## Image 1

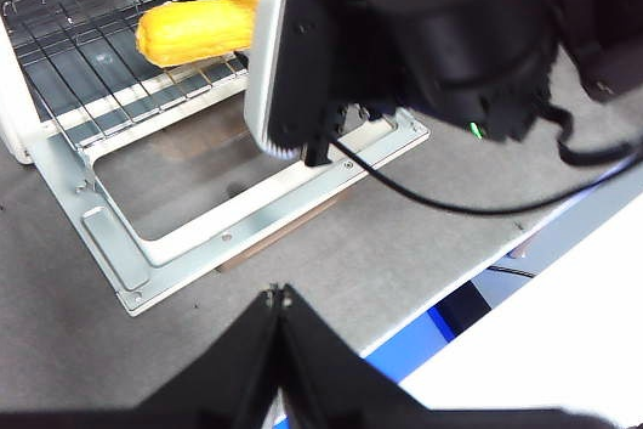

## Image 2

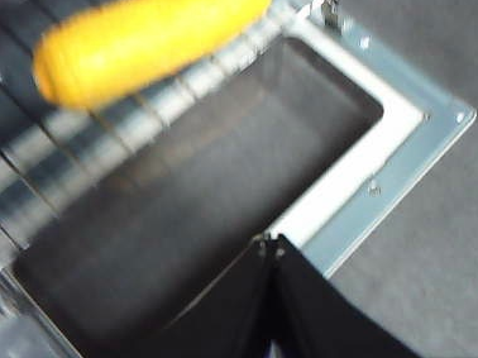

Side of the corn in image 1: left.
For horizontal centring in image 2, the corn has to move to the right.
